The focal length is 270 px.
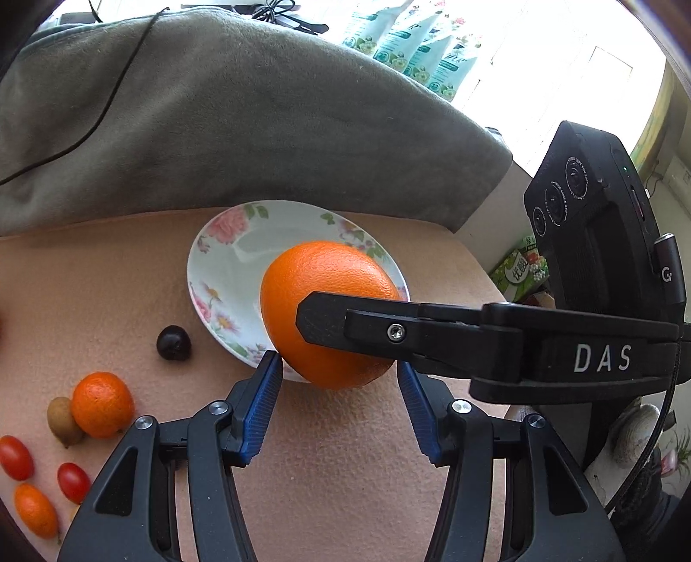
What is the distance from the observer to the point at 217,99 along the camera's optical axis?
0.140 meters

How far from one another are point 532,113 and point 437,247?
1.763 meters

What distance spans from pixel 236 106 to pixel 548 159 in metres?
0.202

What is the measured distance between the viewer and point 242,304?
18.1 cm

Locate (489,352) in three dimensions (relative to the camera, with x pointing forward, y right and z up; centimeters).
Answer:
(4.4, 2.8, -1.3)

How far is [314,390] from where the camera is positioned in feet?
0.561

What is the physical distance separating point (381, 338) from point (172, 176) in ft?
0.670

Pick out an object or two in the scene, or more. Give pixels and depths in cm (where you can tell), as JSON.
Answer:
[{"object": "kiwi", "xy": [63, 421]}, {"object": "plate", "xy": [225, 263], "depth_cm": 19.0}, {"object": "grey blanket", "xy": [259, 108], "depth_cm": 16.3}, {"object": "kumquat", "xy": [35, 510]}, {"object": "mandarin", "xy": [101, 403]}, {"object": "dark cherry", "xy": [173, 343], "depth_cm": 13.6}]

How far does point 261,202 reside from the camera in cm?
23.3

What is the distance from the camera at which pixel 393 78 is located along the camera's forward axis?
7.40 inches

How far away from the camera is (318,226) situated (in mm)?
257

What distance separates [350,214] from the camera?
0.315 m

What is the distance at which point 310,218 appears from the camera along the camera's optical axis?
255 millimetres

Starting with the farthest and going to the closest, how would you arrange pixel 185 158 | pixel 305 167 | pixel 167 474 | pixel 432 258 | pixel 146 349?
pixel 432 258 > pixel 305 167 > pixel 185 158 > pixel 146 349 > pixel 167 474

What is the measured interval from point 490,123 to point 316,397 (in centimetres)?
168.9

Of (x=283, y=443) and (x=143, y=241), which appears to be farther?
(x=143, y=241)

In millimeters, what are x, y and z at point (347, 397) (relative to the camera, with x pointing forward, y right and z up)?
(176, 5, -78)

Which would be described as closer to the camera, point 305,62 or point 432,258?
point 305,62
